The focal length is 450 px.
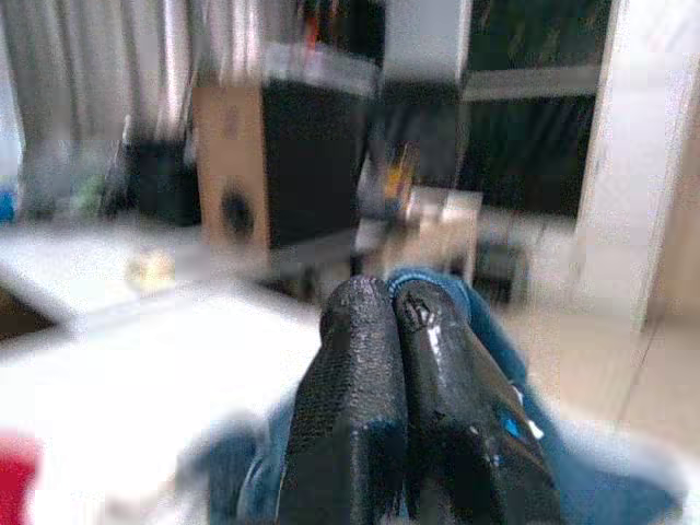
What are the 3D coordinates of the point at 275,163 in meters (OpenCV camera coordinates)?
(-0.136, -0.184, 0.809)

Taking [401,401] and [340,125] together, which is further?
[340,125]

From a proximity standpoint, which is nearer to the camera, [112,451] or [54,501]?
[54,501]

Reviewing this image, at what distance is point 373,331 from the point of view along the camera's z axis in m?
0.071

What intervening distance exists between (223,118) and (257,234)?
9.00 inches

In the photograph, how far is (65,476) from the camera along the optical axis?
1.024 feet

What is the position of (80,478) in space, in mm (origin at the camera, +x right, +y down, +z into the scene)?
(-190, 150, 314)

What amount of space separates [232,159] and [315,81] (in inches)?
8.49

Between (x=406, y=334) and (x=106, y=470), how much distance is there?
348 millimetres

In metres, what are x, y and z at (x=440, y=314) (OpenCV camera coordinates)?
(0.015, 0.008, 0.074)

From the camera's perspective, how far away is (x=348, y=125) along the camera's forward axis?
2.993ft

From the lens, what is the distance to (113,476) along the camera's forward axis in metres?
0.324

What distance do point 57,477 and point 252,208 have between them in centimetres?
59.9

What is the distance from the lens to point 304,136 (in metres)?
0.833

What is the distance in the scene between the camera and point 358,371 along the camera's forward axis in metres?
0.062

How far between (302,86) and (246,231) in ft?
0.961

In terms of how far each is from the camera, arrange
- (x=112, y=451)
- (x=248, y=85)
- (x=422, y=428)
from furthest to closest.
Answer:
1. (x=248, y=85)
2. (x=112, y=451)
3. (x=422, y=428)

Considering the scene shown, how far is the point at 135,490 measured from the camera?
0.317 m

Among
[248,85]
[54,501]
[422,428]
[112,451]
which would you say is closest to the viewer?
[422,428]

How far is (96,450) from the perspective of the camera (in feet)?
1.176

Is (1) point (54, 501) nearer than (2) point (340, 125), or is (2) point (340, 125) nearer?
(1) point (54, 501)

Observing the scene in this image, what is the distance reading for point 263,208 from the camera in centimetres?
83.0
